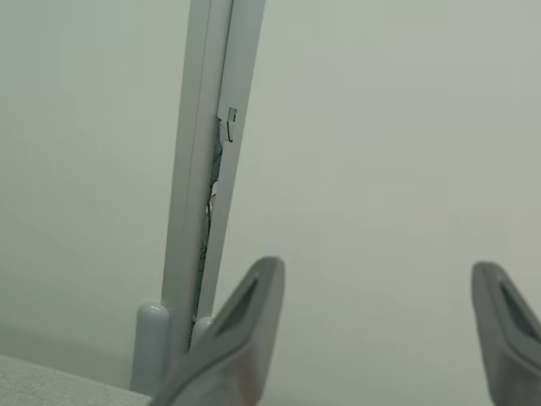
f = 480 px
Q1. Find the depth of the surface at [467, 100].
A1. Approximately 448 millimetres.

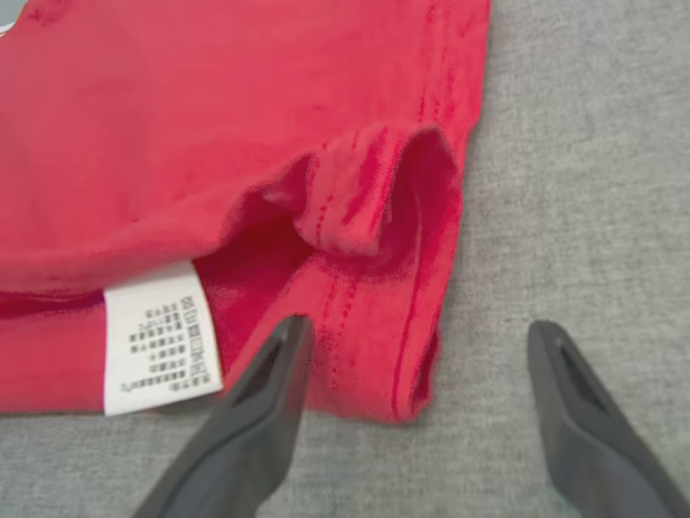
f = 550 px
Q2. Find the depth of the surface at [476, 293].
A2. Approximately 119 millimetres.

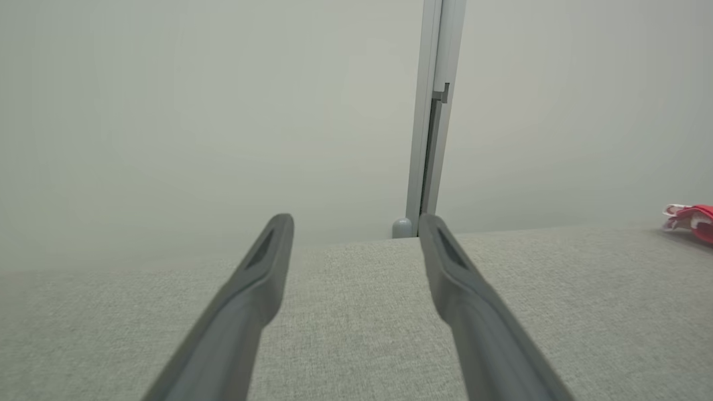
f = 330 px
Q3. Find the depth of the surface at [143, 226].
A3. Approximately 610 millimetres.

